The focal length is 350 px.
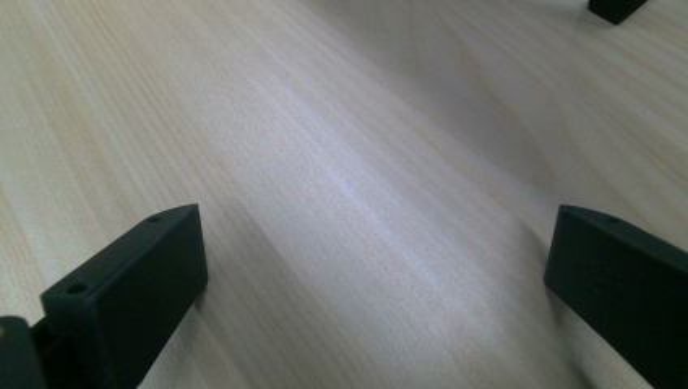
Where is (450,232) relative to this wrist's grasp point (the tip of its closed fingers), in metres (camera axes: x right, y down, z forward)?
(0.025, 0.006, 0.000)

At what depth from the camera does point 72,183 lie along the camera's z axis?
0.116 m

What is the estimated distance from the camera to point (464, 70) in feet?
0.459

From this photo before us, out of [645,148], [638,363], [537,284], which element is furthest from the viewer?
[645,148]

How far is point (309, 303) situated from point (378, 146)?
5.8cm

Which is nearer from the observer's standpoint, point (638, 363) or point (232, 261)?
point (638, 363)

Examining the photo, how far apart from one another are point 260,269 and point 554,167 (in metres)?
0.105

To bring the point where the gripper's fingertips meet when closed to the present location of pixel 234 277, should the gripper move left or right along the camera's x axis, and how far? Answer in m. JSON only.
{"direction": "left", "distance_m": 0.041}

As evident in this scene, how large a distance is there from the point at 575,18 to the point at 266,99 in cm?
13.9

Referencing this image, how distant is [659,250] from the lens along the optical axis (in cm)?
6.4

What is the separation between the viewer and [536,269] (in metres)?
0.108

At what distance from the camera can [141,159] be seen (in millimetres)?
120

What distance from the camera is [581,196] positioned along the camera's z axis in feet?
0.390

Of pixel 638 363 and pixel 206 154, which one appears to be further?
pixel 206 154

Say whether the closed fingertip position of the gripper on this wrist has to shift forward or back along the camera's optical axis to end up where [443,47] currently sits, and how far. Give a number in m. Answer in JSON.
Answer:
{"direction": "forward", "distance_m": 0.032}

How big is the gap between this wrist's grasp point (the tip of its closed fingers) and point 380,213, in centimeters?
0.4

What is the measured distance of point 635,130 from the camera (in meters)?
0.131

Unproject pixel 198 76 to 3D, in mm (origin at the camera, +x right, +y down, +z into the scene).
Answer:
(-56, -45, 135)

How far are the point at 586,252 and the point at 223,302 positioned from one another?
0.093 meters

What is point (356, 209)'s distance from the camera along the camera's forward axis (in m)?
0.115

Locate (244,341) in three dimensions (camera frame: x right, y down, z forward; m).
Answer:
(-0.028, 0.041, 0.098)

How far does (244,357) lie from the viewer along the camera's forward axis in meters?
0.096

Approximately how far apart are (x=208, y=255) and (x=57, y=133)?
0.242ft

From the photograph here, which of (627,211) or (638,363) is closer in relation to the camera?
(638,363)

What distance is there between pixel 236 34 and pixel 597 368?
16.9 centimetres

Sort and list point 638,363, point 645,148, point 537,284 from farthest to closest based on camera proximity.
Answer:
point 645,148, point 537,284, point 638,363

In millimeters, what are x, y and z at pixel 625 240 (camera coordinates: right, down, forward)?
(54, 9, 67)
